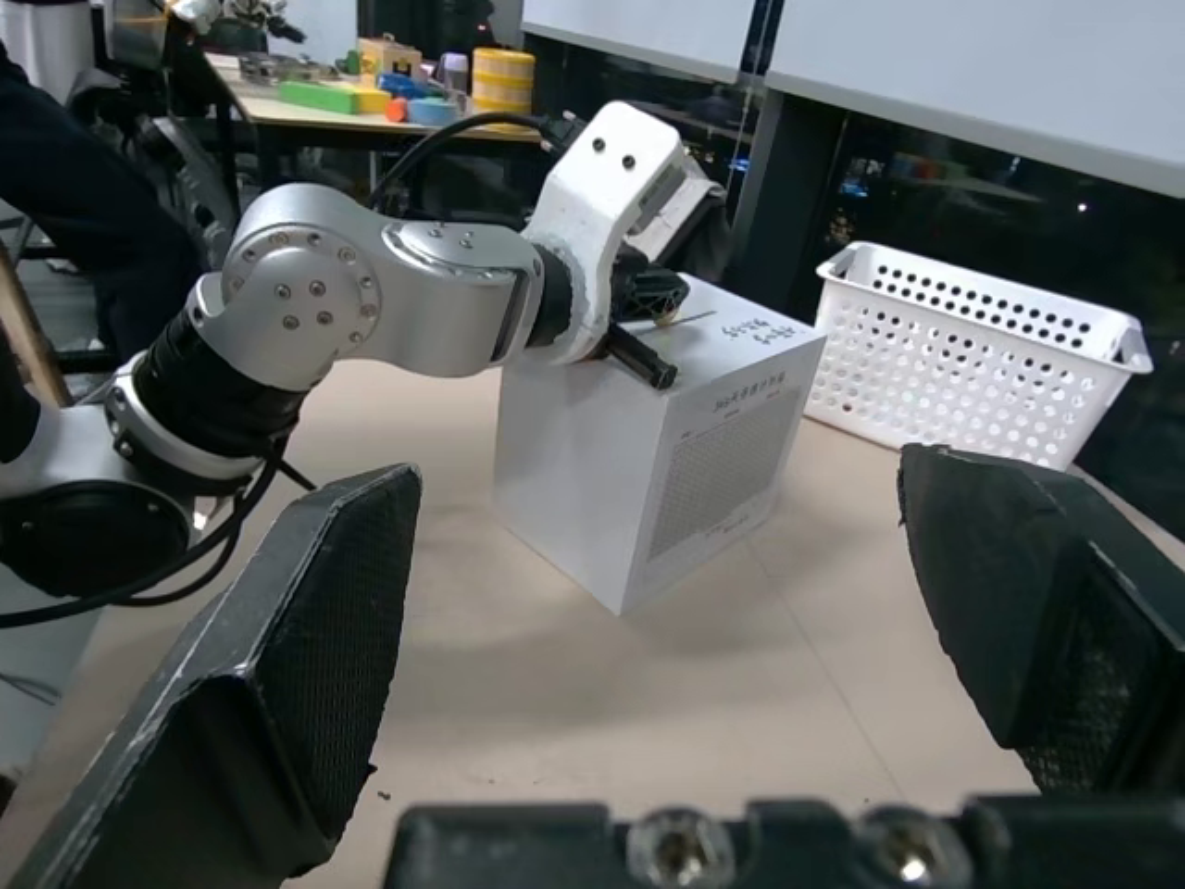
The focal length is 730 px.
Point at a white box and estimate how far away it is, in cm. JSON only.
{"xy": [626, 482], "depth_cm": 36.4}
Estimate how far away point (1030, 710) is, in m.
0.072
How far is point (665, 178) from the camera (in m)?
0.313
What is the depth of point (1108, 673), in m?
0.063
